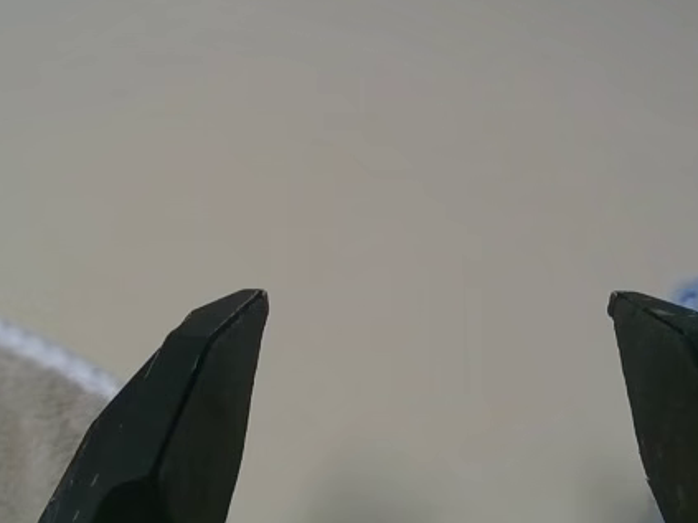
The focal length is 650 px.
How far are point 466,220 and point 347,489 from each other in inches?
5.55

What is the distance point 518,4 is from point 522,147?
0.247 meters

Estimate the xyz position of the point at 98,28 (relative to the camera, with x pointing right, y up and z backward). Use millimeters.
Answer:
(-165, 154, -430)

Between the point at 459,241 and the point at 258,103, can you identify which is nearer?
the point at 459,241

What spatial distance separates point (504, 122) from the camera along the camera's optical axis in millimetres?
356

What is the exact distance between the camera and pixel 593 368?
0.217 metres

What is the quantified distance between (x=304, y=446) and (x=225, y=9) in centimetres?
38.1

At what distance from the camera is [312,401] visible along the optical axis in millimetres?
200

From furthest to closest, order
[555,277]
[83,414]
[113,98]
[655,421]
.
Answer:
[113,98] > [555,277] > [83,414] > [655,421]

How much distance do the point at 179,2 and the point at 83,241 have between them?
0.291 m

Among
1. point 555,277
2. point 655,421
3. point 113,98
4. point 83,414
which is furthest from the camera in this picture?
point 113,98

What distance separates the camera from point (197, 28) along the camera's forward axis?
438mm

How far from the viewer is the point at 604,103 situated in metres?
0.386

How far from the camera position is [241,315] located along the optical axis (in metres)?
0.110

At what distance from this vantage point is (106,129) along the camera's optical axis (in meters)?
0.325

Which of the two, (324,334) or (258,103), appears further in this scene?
(258,103)

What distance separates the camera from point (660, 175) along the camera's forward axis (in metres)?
0.321

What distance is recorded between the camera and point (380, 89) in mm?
380

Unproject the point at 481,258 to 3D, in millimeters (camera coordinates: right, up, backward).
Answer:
(53, 1, -260)

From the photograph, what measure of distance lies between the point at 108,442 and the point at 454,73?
1.210 ft

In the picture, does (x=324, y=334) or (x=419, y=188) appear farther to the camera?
(x=419, y=188)

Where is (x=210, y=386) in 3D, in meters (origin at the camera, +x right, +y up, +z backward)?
(-0.020, -0.018, -0.095)

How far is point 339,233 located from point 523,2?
14.23 inches
